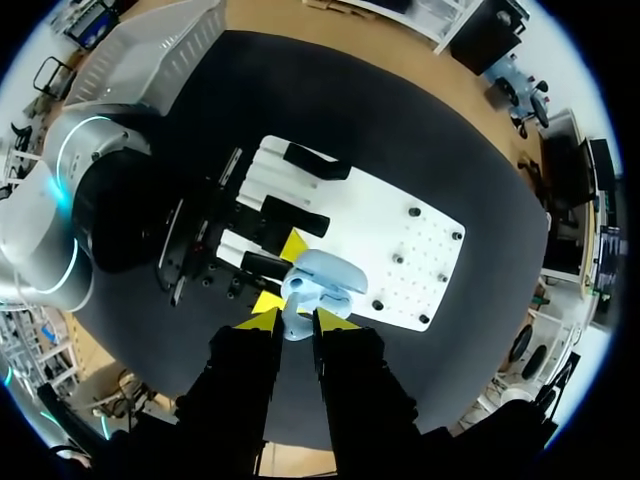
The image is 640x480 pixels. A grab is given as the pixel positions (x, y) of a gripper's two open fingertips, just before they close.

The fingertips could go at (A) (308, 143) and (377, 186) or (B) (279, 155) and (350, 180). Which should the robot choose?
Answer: B

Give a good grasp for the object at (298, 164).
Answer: [[306, 183], [322, 149]]

